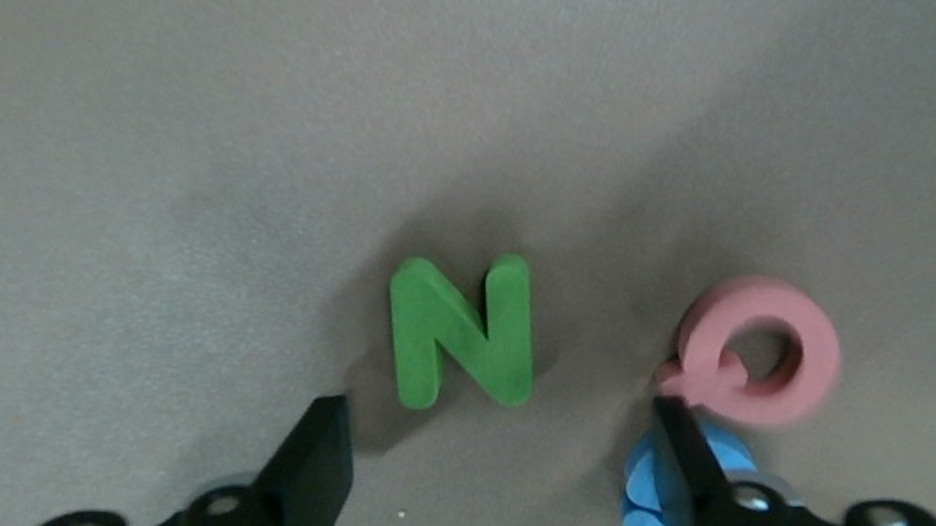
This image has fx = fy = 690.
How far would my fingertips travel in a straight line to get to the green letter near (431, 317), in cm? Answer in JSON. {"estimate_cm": 3.5}
